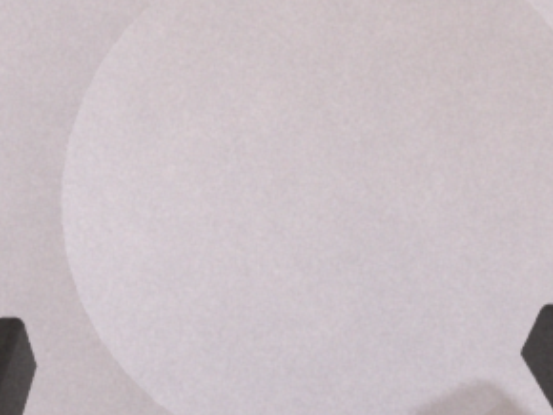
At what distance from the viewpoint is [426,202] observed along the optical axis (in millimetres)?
129

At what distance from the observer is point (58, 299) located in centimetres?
13.8

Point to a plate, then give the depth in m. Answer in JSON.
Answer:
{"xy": [306, 204], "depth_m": 0.134}

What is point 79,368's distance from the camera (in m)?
0.133

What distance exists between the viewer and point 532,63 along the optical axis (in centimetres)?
13.0

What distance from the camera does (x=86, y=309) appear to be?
0.138 m

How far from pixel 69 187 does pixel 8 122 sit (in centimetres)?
2.4

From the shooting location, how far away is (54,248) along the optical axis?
141 mm

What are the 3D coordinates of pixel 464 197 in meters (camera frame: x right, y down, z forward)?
(0.041, -0.002, 0.128)

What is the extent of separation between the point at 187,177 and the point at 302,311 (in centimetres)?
4.3

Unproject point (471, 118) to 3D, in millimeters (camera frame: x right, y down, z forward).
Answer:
(43, -20, 131)

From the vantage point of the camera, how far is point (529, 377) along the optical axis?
0.121 metres

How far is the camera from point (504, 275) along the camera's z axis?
0.124 metres
